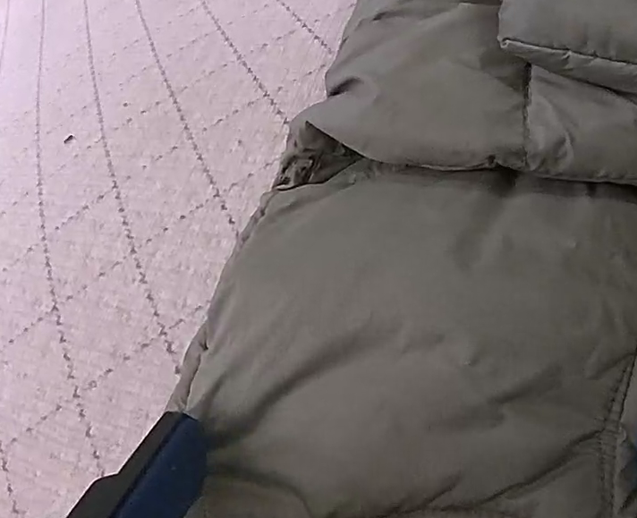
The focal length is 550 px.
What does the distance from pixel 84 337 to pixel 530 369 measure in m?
0.138

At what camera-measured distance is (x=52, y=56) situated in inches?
11.53

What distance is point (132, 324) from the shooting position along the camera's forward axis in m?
0.167

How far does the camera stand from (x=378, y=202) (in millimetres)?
125

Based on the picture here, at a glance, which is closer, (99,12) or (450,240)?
(450,240)

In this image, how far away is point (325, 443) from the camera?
0.094m

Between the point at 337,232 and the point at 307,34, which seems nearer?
the point at 337,232

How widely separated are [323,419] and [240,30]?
8.39 inches

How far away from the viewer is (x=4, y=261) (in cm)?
20.0

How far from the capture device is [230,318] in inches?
4.60

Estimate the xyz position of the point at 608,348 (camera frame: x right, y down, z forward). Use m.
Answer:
(0.057, 0.018, 0.097)

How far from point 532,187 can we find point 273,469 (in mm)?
84

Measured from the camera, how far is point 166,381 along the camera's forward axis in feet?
0.501

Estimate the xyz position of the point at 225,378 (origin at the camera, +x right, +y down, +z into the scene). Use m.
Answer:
(-0.019, 0.024, 0.108)

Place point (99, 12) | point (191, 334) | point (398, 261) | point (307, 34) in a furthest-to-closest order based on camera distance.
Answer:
point (99, 12) → point (307, 34) → point (191, 334) → point (398, 261)

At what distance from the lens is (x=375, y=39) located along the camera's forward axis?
0.144 metres

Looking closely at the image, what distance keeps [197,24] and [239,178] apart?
12.5cm

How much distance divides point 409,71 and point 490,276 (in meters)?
0.057

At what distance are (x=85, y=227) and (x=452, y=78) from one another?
14.5 cm

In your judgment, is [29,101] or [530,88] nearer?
[530,88]

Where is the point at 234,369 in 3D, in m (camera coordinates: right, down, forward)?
(-0.017, 0.022, 0.107)

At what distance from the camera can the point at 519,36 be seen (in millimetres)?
115

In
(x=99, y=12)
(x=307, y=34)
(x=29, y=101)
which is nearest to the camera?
(x=307, y=34)
